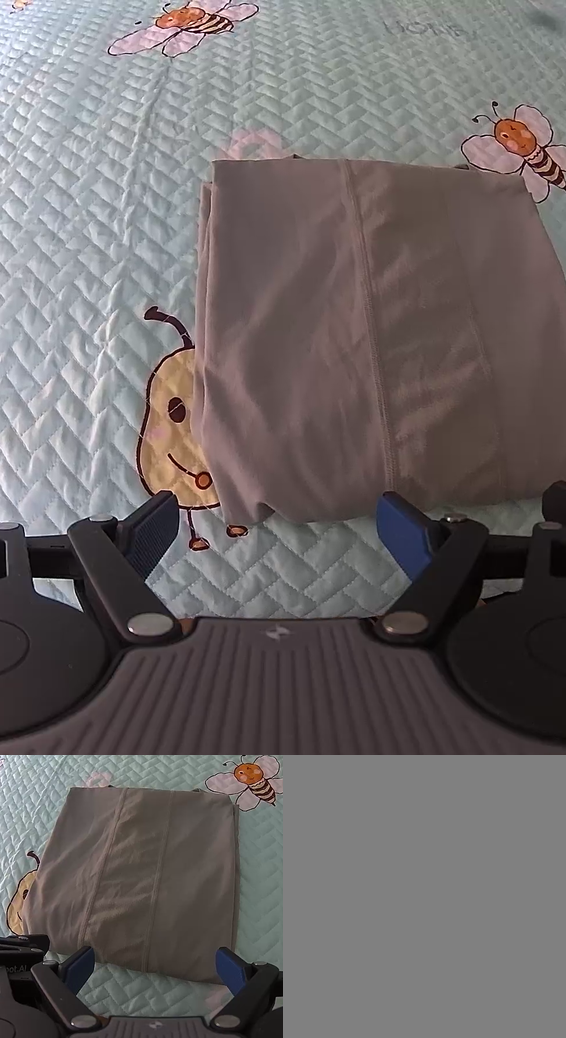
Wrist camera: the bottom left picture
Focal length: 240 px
Prompt: am i right that point (92, 821) is further from camera than point (34, 1035)
True or false?
Response: True.

Prompt: Is it point (30, 835) or point (257, 853) that's closer to the camera?
Response: point (257, 853)

Prompt: In this photo, does point (124, 803) lie less than 70 cm from the point the shot was taken from? True or false?
Response: True.

Prompt: Range to the garment at (143, 879) (cm)?
Response: 26.5

Prompt: How distant is the garment at (143, 879) from point (124, 803) (cm)?
Response: 11.4

Prompt: depth from camera for point (103, 868)
In cm, please.
Response: 27.6

